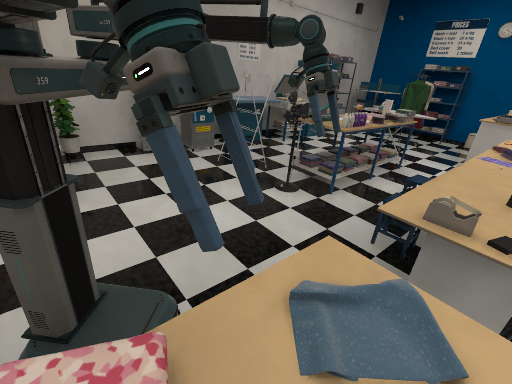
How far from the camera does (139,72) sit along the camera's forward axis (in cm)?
18.3

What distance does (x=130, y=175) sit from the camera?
132.17 inches

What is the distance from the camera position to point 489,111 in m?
6.311

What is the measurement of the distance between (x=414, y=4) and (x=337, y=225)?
763.9 centimetres

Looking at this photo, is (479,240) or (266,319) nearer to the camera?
(266,319)

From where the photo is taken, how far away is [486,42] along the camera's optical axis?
20.006ft

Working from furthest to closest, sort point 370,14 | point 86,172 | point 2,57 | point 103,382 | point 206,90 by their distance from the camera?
point 370,14 > point 86,172 > point 2,57 > point 103,382 > point 206,90

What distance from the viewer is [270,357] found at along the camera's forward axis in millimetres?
577

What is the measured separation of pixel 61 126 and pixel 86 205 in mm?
1360

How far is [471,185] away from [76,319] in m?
2.347

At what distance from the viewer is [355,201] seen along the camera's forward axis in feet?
10.571

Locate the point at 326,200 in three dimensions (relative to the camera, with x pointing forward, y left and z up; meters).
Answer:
(3.178, -0.851, -0.103)

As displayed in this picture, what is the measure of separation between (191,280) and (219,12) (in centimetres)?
454.4

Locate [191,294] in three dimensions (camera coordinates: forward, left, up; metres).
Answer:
(1.712, 0.420, -0.667)

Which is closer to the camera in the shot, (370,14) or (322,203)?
(322,203)

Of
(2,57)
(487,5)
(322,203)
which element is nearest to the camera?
(2,57)

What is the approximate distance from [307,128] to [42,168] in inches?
229.77

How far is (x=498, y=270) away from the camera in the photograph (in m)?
1.171

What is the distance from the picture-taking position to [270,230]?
8.126ft

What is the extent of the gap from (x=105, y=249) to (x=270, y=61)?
4.974 meters

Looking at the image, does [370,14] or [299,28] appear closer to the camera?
[299,28]

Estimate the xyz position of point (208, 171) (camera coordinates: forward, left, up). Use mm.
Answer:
(3713, 670, 289)

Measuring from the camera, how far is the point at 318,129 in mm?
646
